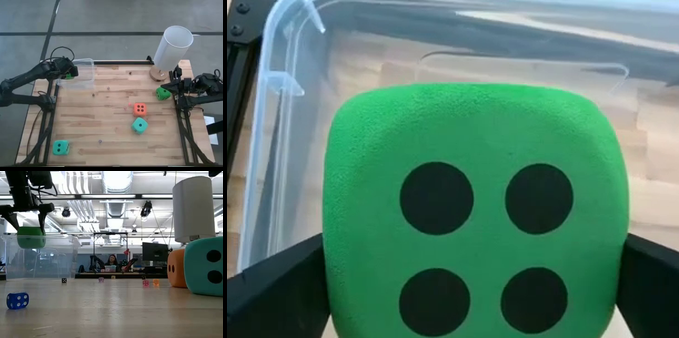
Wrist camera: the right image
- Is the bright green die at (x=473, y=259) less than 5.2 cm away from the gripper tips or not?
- Yes
